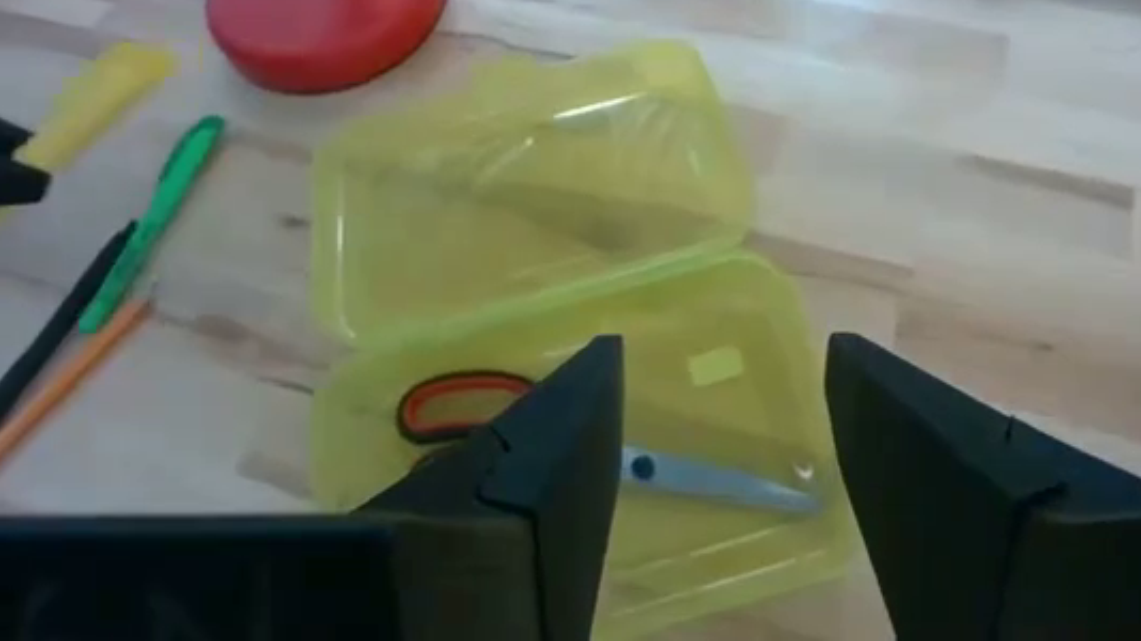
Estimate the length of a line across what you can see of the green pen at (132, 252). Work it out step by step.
Physical span ~ 14.0 cm
Edge pixels: (85, 333), (214, 116)
Apparent span = sqrt((214 - 85)**2 + (333 - 116)**2) = 252 px
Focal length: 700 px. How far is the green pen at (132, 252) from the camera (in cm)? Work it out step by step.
Distance = focal length * physical span / apparent span = 700 * 14.0 / 252 = 38.9 cm
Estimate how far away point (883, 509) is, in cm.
8.6
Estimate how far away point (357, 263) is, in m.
0.377
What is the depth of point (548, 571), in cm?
6.0
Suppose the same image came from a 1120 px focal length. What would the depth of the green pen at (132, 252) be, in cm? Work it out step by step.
Distance = focal length * physical span / apparent span = 1120 * 14.0 / 252 = 62.2 cm
